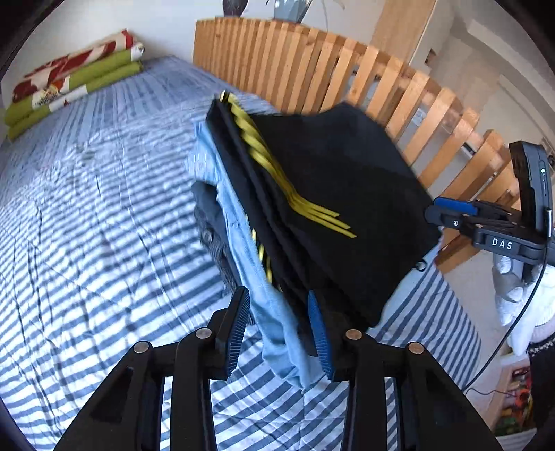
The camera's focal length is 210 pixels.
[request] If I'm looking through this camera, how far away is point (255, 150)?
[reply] It's about 0.147m away.
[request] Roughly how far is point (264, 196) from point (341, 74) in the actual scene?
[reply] Looks like 0.342m.
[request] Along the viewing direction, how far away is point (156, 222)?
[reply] Around 0.248m.
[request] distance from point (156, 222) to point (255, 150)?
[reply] About 0.184m.
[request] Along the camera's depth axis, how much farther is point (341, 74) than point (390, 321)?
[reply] It's 0.048m deeper.
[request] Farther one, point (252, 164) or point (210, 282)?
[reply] The more distant is point (210, 282).
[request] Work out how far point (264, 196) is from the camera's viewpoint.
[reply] 0.143m, roughly.
